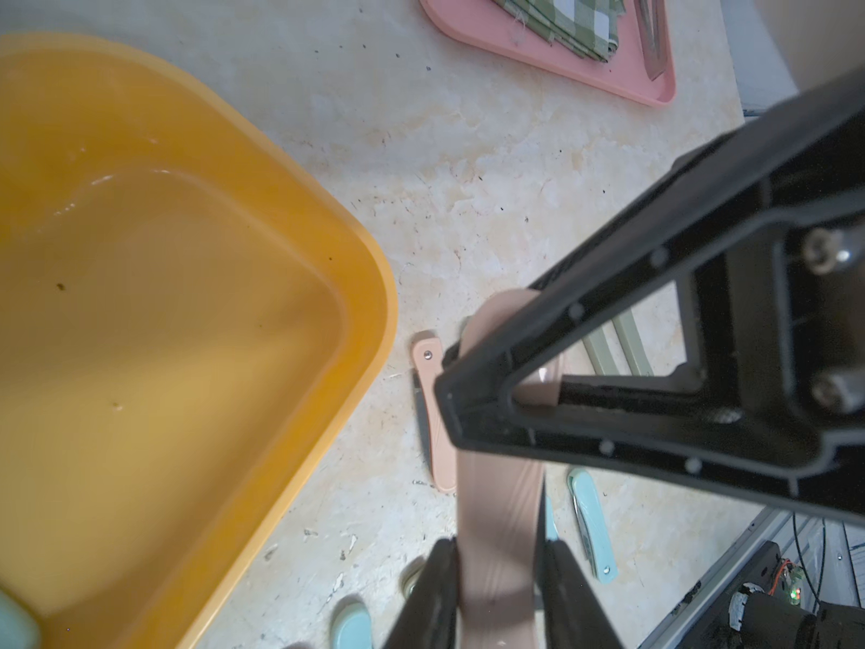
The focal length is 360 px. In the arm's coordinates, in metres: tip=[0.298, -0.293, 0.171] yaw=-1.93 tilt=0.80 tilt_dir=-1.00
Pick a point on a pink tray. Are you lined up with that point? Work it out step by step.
Pink tray: pixel (493, 34)
Going straight down, the gripper lands at: (486, 543)
Gap right in the picture ≈ 0.093 m
Gap up in the picture ≈ 0.315 m
Picture right, in the arm's axes = (cos(yaw), sin(yaw)) = (cos(-1.93), sin(-1.93)) = (-0.352, -0.936)
Picture up, in the arm's axes = (-sin(yaw), cos(yaw)) = (0.936, -0.352)
Move = gap right · picture right + gap up · picture up = 0.093 · (-0.352, -0.936) + 0.315 · (0.936, -0.352) = (0.262, -0.198) m
New position = tip + move = (0.298, -0.293) + (0.262, -0.198) = (0.560, -0.491) m
Length of the move = √(0.262² + (-0.198)²) = 0.328 m
Lined up (within 0.02 m)? 0.328 ≥ 0.02, so no
